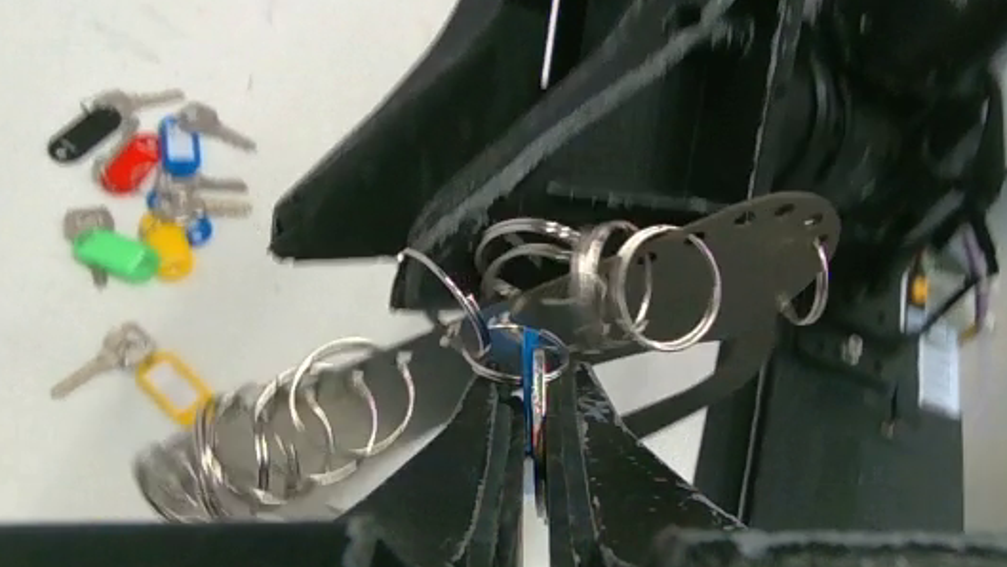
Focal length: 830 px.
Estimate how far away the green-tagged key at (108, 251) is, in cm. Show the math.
Physical size ≈ 4.8 cm
Edge pixels: (77, 239), (157, 270)
Size in the image = √((157 − 77)² + (270 − 239)²) = 86 px
Depth = focal length × physical size / size in the image = 830 × 4.8 / 86 = 46.3 cm
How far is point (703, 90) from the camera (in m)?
0.191
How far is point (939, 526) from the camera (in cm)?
48.2
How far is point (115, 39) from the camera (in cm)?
54.4
